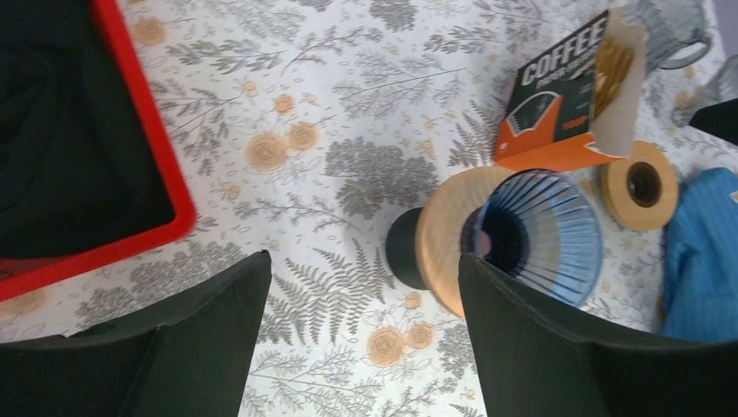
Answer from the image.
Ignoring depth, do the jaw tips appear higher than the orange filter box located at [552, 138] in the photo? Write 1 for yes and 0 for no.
0
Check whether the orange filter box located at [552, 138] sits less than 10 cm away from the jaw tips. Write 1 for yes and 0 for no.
0
